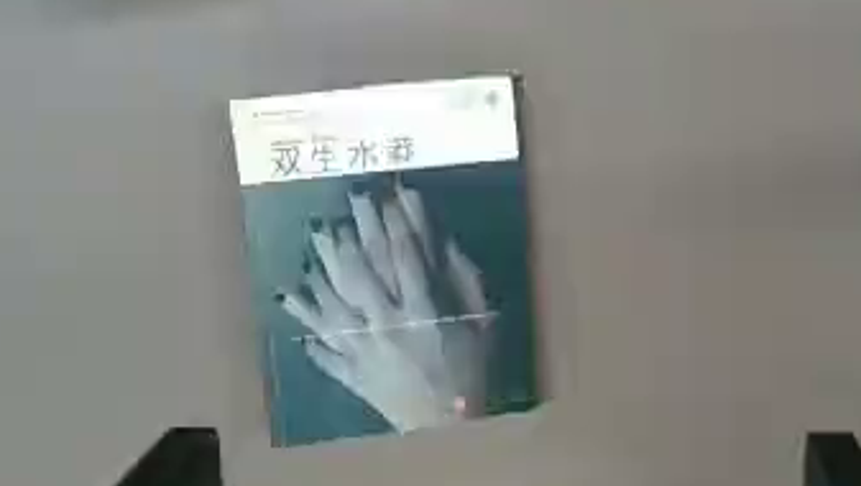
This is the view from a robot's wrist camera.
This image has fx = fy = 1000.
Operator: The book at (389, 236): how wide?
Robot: roughly 16.6 cm
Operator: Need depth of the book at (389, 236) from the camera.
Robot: roughly 59.5 cm
